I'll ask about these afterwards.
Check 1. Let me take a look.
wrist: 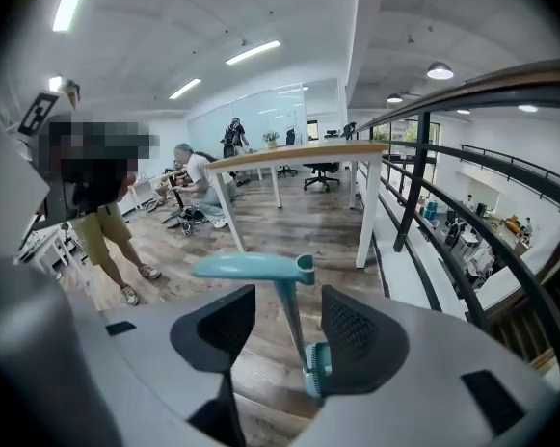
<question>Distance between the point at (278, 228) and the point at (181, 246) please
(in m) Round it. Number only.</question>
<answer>1.1</answer>
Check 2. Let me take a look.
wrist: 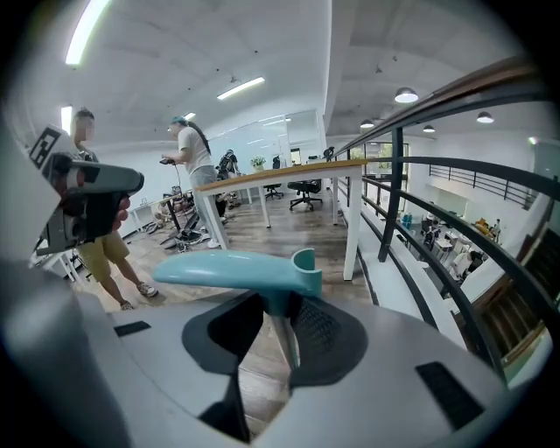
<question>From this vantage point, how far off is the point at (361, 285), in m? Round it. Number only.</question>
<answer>0.8</answer>
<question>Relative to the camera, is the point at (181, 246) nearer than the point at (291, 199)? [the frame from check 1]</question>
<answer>yes</answer>
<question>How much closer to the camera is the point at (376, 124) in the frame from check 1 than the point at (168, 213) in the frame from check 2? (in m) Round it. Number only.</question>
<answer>2.5</answer>
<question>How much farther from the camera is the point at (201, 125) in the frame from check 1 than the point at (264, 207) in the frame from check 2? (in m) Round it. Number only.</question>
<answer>2.5</answer>
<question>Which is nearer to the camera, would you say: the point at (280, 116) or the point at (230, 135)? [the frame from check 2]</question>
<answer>point at (280, 116)</answer>
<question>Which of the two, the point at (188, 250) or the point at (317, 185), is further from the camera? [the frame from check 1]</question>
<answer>point at (317, 185)</answer>
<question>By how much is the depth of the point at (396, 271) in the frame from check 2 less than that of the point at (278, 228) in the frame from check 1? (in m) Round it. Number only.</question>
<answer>0.8</answer>
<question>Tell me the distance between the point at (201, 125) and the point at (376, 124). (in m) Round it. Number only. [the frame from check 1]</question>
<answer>5.6</answer>
